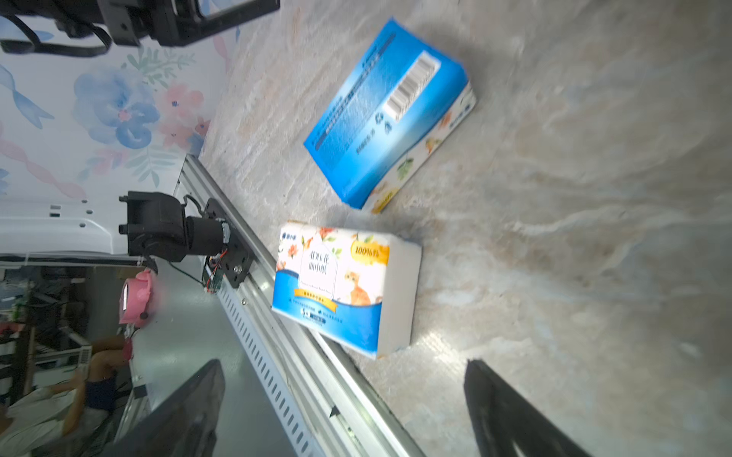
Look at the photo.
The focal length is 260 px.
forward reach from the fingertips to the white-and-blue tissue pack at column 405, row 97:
7 inches
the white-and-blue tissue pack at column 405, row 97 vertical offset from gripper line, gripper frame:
up: 3 inches
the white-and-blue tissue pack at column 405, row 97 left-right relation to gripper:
right
